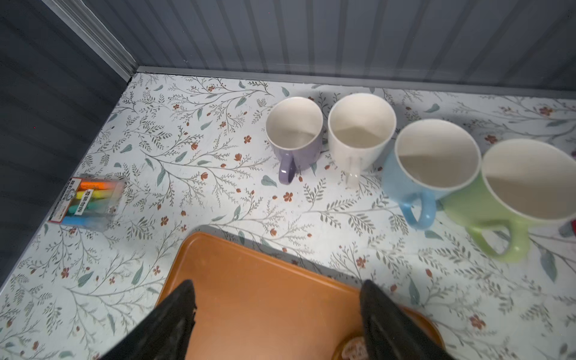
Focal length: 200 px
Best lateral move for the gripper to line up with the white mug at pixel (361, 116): right.
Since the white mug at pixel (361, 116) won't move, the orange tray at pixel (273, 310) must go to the right in the image to meet it.
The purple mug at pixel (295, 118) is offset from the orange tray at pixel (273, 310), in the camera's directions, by 3.6 cm to the right, 27.1 cm up and 5.5 cm forward.
